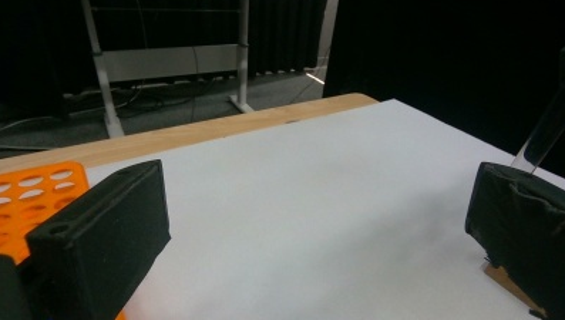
Tell me the distance between the orange rack at (27,195) and pixel (537,211). (in centimetres) Leave out the unit.
33.4

Tell me the distance between pixel (16,91) and pixel (23,196). (in centimetres) Leave out the unit.
159.0

Tell me the distance between pixel (421,194) and pixel (394,282). (in centimetres) Leave out the unit.
15.6

Tell me the distance between pixel (474,272) and pixel (318,272). (in centimetres) Leave out the unit.
15.7

